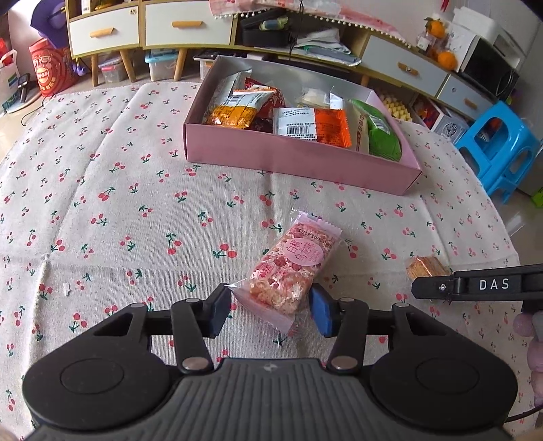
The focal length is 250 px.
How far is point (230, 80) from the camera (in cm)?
27.9
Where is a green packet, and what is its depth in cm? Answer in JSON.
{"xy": [383, 140], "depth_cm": 26.1}
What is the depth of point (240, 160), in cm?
23.0
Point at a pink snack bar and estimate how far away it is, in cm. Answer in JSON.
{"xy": [283, 276], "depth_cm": 14.8}
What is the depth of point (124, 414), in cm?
3.6
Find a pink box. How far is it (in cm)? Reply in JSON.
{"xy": [208, 144], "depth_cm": 21.4}
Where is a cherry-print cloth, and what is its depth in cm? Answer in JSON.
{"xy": [108, 221], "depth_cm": 18.3}
